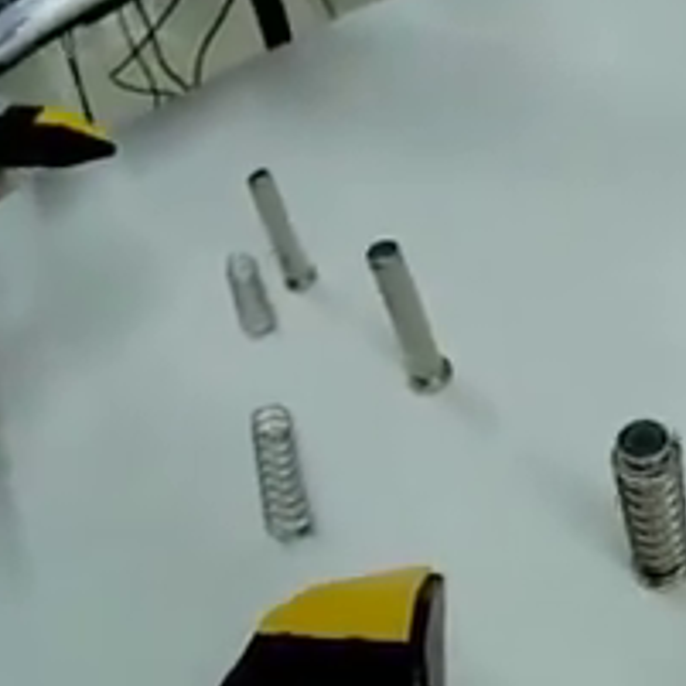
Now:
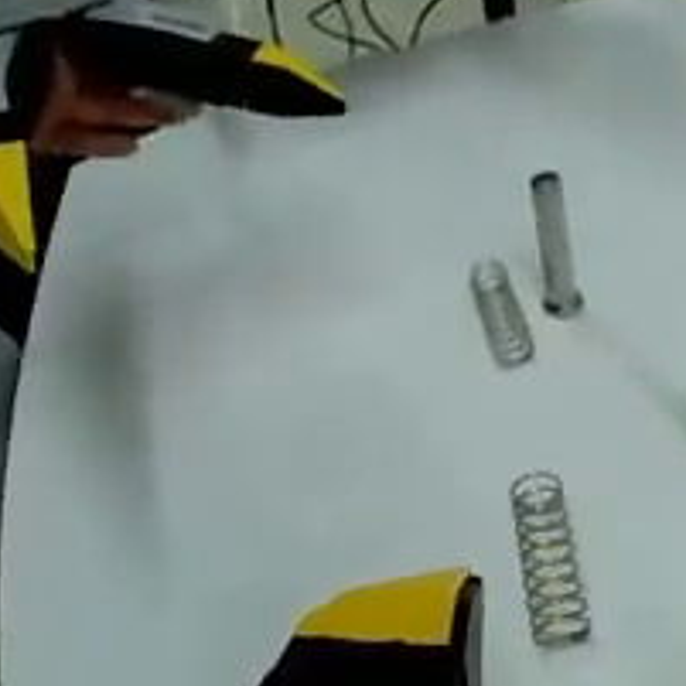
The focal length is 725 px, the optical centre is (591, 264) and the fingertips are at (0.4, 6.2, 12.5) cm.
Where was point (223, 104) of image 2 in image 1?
[20, 166]
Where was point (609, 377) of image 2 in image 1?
[339, 333]
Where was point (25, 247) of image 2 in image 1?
out of view
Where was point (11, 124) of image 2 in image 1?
out of view
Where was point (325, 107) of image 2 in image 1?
[98, 152]
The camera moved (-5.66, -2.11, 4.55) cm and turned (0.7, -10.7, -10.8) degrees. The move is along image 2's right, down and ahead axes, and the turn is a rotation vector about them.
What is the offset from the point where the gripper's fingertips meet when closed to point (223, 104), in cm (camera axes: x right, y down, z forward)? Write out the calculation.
In image 1: (20, 166)
Lens distortion: too large to triangulate
Depth by eye ~ 27.7 cm
Right of the camera ~ -15.8 cm
Down from the camera ~ -6.9 cm
Offset = (right, down, depth) - fingertips = (-15.8, -6.9, 27.7) - (0.4, 6.2, 12.5) = (-16.2, -13.1, 15.2) cm
Would closing now pinch that exact spot? no
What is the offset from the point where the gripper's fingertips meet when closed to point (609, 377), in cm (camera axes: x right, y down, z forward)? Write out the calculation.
In image 1: (339, 333)
Lens distortion: too large to triangulate
Depth by eye ~ 25.3 cm
Right of the camera = (x - centre x) * depth / focal length = (609 - 591) * 25.3 / 725 = 0.6 cm
Down from the camera = (y - centre y) * depth / focal length = (377 - 264) * 25.3 / 725 = 3.9 cm
Offset = (right, down, depth) - fingertips = (0.6, 3.9, 25.3) - (0.4, 6.2, 12.5) = (0.2, -2.3, 12.8) cm
Would closing now pinch that exact spot? no
